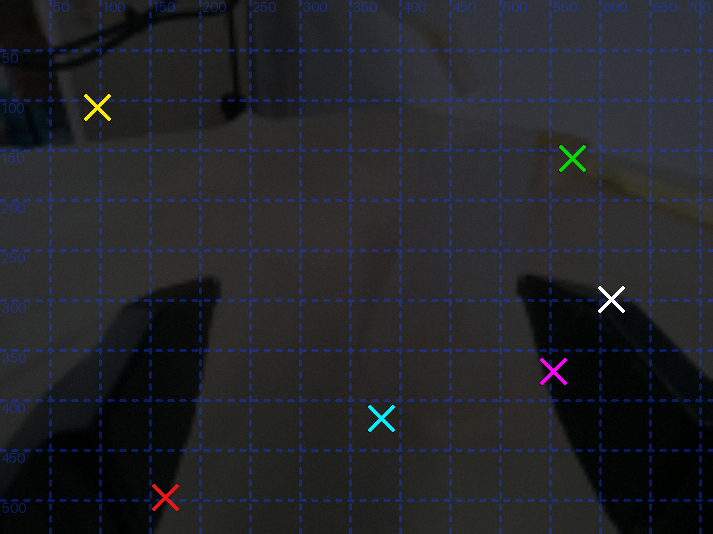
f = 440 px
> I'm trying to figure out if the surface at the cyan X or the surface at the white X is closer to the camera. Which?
surface at the white X
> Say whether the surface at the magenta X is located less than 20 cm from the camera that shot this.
Yep.
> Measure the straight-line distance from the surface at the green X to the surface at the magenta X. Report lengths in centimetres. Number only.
52.2
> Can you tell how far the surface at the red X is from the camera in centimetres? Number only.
7.0
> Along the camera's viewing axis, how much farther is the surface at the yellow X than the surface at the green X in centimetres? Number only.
42.6
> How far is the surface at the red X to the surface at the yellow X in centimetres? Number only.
109.6
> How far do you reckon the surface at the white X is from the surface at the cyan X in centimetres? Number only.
15.4
